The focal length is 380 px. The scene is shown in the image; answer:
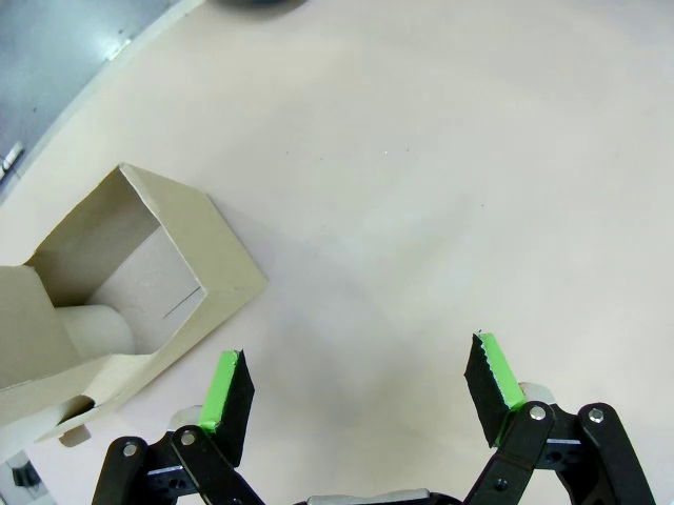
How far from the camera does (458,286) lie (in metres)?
0.23

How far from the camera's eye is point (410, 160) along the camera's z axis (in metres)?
0.24

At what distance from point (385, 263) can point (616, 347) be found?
0.584 ft

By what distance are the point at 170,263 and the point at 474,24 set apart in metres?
0.29

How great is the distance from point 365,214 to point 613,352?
202 mm

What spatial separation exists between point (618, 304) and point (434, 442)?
160 millimetres

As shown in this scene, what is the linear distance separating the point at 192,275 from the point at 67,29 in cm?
227.6

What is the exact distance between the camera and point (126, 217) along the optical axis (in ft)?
0.73

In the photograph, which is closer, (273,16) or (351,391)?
(351,391)

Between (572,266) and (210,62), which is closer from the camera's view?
(572,266)

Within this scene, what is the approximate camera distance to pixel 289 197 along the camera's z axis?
0.25 m

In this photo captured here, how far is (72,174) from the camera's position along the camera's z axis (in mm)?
283

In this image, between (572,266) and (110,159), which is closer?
(572,266)

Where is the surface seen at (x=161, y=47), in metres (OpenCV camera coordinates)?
(-0.154, -0.185, 0.276)

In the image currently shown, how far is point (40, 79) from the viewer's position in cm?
147.5

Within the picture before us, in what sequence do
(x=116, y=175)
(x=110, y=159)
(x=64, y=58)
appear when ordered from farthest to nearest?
(x=64, y=58) → (x=110, y=159) → (x=116, y=175)

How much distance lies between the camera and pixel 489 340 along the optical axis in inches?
4.99

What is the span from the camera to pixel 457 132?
0.777 feet

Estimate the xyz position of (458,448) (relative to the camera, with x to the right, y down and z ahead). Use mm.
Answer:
(82, 128, 226)

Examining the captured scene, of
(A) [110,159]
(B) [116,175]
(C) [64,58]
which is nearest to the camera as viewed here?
(B) [116,175]

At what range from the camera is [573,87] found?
225mm

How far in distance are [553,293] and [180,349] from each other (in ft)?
0.79

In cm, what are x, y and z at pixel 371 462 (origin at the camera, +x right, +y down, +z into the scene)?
(2.3, 13.9, 23.4)
